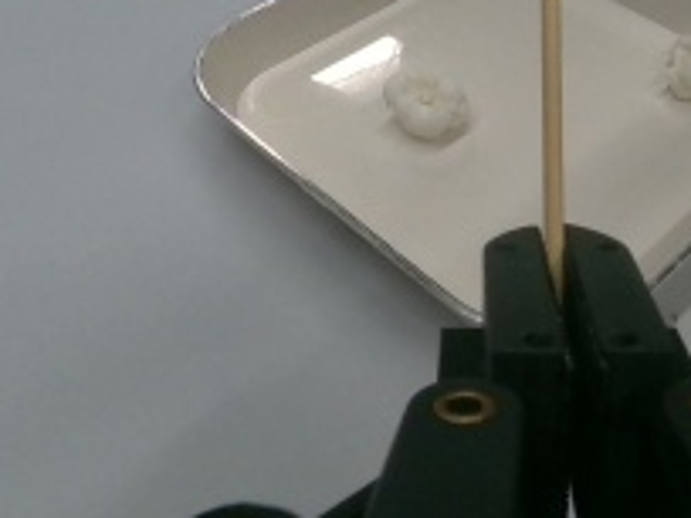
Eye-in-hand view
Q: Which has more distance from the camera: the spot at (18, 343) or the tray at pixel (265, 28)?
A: tray at pixel (265, 28)
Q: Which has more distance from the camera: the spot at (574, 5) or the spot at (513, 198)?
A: spot at (574, 5)
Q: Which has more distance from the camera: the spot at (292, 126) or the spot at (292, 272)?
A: spot at (292, 126)
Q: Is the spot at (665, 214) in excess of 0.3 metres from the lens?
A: No
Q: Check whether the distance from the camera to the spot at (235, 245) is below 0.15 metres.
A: No
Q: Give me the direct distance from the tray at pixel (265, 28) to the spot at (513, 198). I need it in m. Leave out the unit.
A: 0.097
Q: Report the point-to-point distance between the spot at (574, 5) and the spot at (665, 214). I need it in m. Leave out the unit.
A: 0.101
